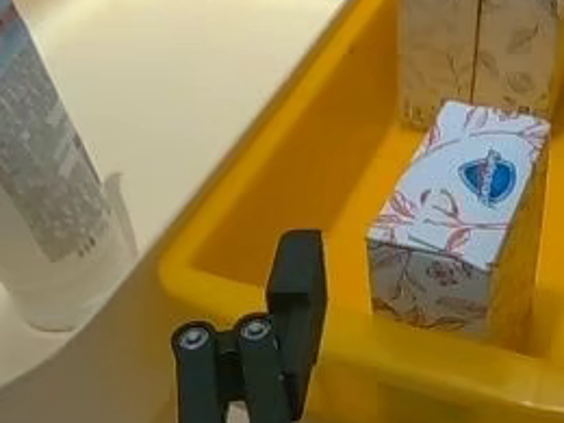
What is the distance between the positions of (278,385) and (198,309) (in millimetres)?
130

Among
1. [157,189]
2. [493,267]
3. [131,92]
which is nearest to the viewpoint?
[493,267]

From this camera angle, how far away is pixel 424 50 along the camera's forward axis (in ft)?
1.198

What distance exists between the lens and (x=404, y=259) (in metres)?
0.231

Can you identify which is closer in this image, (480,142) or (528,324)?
(480,142)

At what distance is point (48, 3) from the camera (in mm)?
532

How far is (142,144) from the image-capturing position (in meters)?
0.445

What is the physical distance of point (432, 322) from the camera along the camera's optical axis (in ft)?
0.802

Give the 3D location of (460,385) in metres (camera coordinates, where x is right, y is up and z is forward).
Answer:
(0.049, -0.047, 0.236)

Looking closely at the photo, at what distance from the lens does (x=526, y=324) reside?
12.22 inches

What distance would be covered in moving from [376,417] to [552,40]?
164mm

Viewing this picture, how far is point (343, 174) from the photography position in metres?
0.372

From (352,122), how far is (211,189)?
92 mm

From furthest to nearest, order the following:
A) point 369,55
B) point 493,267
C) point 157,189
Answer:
point 157,189
point 369,55
point 493,267

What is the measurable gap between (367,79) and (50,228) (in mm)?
140

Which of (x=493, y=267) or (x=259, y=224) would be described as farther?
(x=259, y=224)

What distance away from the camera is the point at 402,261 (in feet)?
0.759

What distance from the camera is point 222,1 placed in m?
0.524

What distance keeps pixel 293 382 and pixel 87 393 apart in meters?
0.150

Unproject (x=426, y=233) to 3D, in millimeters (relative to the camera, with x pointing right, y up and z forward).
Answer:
(38, -6, 227)

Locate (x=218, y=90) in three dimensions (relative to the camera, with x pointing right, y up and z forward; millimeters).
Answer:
(-33, 65, 463)

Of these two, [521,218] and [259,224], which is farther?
[259,224]

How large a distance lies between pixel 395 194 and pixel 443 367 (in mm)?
49
